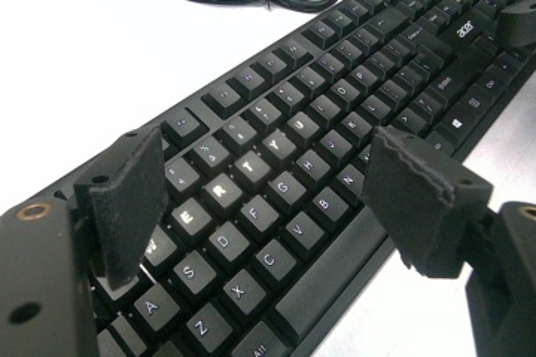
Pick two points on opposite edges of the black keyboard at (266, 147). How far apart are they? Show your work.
Actual size ≈ 12.6 cm
Endpoints: (195, 92), (391, 245)
Apparent size = √((391 − 195)² + (245 − 92)²) = 249 px
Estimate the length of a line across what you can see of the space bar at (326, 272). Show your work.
Actual size ≈ 1.5 cm
Endpoints: (315, 262), (343, 286)
Apparent size = √((343 − 315)² + (286 − 262)²) = 37 px
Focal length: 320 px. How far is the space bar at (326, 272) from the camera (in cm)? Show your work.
Distance from the camera = focal length × actual size / apparent size = 320 × 1.5 / 37 = 13.0 cm
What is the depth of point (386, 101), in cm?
18.7
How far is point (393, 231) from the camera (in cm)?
9.5
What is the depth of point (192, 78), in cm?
20.4
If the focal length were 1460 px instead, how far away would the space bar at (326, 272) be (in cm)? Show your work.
Distance from the camera = focal length × actual size / apparent size = 1460 × 1.5 / 37 = 59.2 cm
